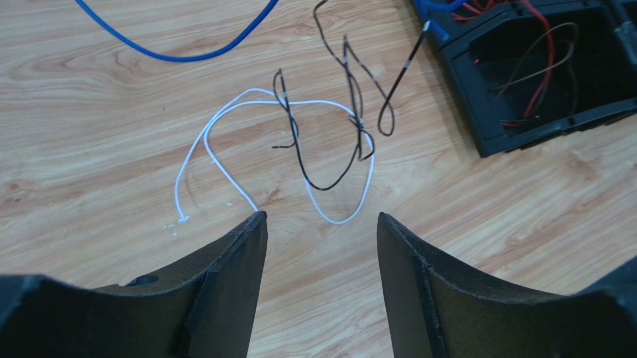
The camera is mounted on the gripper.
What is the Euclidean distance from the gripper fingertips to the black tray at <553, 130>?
24.9 centimetres in a straight line.
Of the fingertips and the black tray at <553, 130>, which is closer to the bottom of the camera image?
The fingertips are nearer the bottom of the camera image than the black tray at <553, 130>.
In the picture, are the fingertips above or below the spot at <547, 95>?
The fingertips appear below the spot at <547, 95> in the picture.
